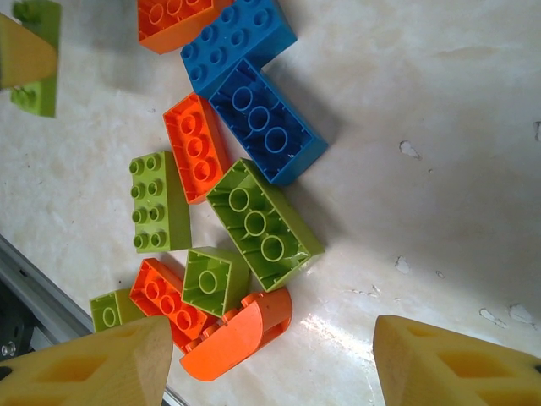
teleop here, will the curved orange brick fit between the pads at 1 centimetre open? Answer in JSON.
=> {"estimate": false}
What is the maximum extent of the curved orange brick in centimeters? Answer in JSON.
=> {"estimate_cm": 6.8}
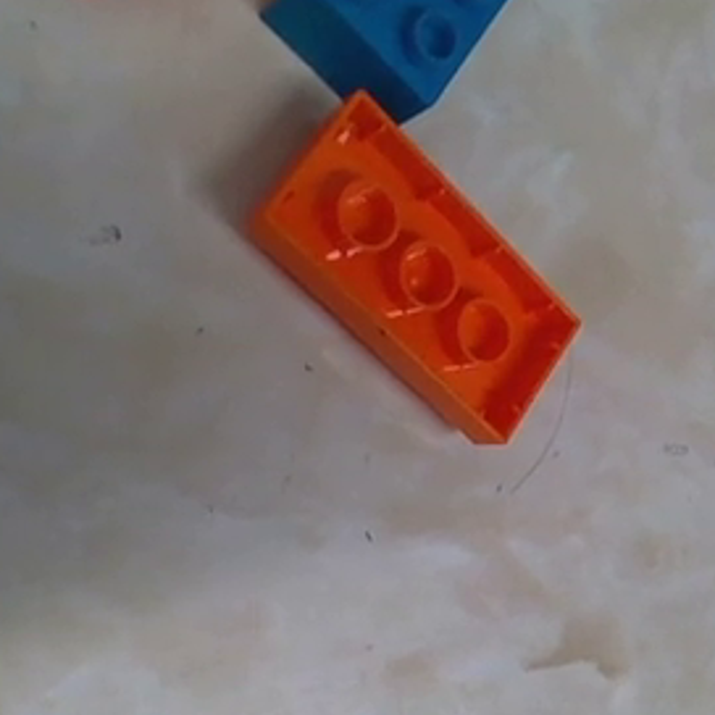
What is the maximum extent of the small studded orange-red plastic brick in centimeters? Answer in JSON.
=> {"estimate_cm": 6.4}
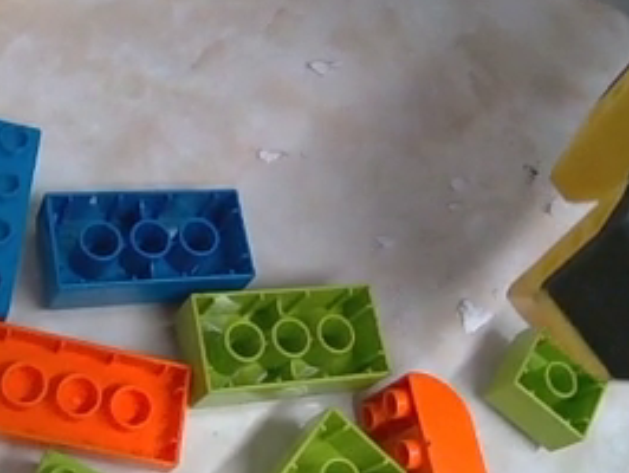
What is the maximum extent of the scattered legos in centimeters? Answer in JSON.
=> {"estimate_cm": 6.6}
